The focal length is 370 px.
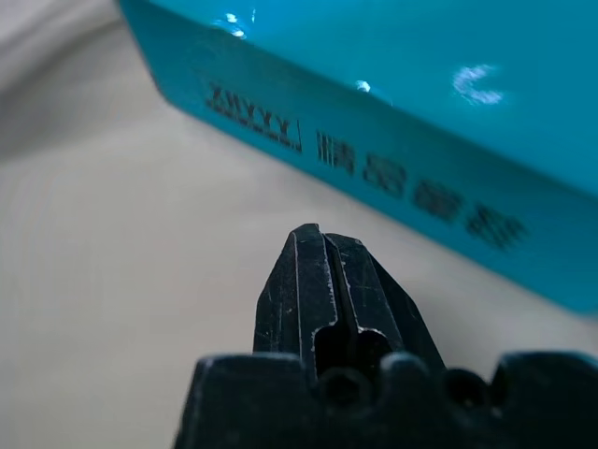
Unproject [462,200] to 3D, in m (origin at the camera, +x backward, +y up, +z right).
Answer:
(-0.111, 0.007, 0.050)

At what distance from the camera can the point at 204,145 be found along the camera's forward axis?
170mm

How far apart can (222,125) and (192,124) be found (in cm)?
2.2

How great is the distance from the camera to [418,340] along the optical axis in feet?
0.204

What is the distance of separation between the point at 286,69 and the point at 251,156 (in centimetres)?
6.0

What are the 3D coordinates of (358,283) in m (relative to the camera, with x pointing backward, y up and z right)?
(-0.071, -0.012, 0.012)

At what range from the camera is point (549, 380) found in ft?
0.183

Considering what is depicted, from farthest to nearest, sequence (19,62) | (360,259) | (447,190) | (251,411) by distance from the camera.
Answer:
(19,62)
(447,190)
(360,259)
(251,411)

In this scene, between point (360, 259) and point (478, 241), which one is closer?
point (360, 259)

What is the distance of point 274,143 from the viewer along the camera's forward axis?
0.495 ft

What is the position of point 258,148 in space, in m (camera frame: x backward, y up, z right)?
(-0.162, 0.033, -0.016)

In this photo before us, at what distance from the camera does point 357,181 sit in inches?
5.38

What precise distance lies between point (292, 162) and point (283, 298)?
0.093 meters

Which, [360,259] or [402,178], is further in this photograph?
[402,178]

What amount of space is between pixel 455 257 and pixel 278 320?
3.58 inches

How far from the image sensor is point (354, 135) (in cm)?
11.7

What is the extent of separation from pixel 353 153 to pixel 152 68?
0.097 m

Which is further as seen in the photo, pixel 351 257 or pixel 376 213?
pixel 376 213

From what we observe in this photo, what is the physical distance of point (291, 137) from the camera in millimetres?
141

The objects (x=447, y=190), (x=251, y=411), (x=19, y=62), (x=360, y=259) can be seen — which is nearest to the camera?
(x=251, y=411)

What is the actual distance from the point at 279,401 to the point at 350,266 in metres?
0.032

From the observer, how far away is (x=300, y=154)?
0.478 ft

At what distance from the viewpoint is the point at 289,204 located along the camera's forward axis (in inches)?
5.93
